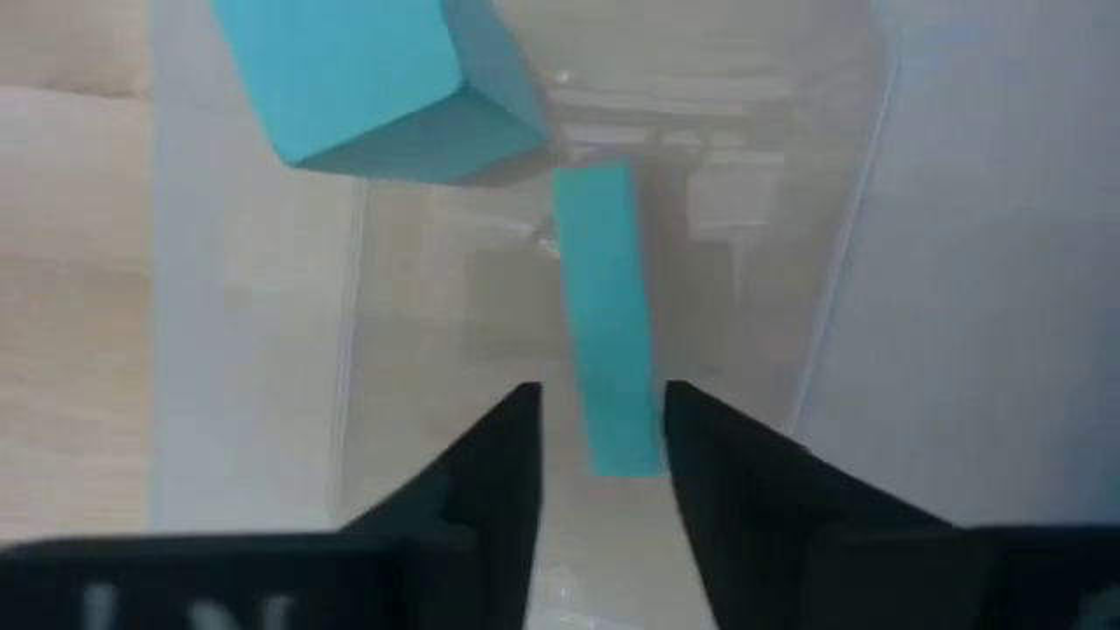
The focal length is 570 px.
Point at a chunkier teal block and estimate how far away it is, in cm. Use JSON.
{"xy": [373, 86], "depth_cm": 7.0}
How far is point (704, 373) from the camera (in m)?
0.134
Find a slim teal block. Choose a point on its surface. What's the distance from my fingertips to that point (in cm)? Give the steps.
Where the fingertips would meet: at (612, 406), depth ≈ 10.9 cm
Slim teal block: at (602, 315), depth ≈ 11.2 cm
Ahead = object depth − fingertip depth = 11.2 − 10.9 = 0.3 cm
Right of the fingertips ≈ -0.2 cm
Down from the fingertips ≈ -1.7 cm
Distance = √(ahead² + right² + down²) = √(0.3² + (-0.2)² + (-1.7)²) = 1.7 cm
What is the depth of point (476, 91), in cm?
7.4
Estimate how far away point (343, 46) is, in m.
0.069
